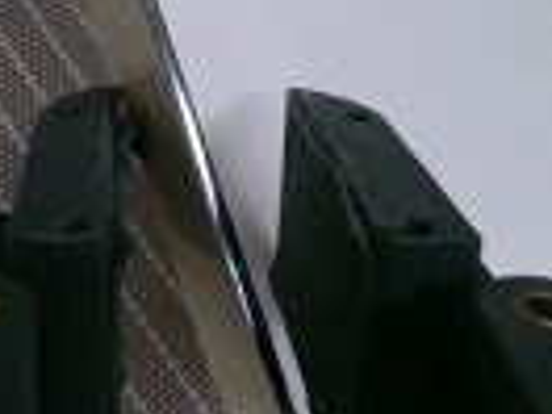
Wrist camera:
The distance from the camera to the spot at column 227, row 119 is 5 in.
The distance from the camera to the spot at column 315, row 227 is 4 in.
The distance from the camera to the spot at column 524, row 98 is 7 in.
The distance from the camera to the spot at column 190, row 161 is 4 in.
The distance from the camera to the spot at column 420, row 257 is 3 in.
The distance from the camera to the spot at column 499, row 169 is 7 in.
